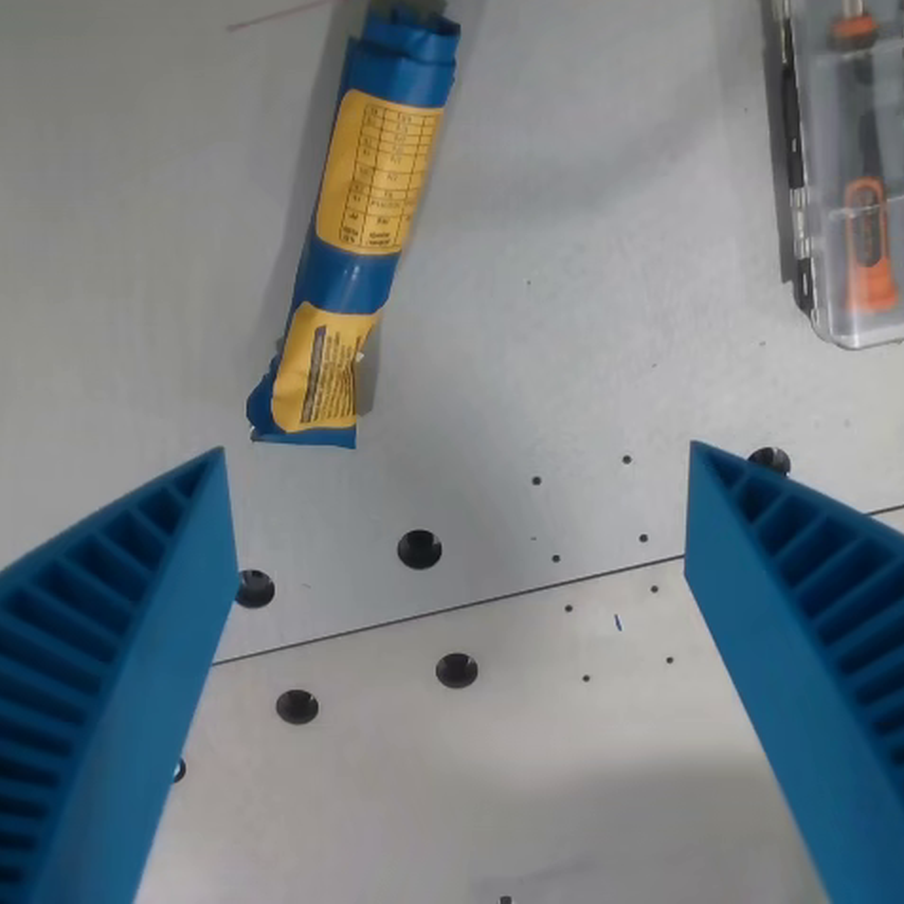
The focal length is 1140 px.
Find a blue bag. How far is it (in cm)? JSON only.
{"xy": [357, 222], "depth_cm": 37.0}
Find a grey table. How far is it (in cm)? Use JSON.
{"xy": [46, 239], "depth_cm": 40.5}
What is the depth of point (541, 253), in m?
0.413
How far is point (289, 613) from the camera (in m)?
0.476
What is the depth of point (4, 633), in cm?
10.7
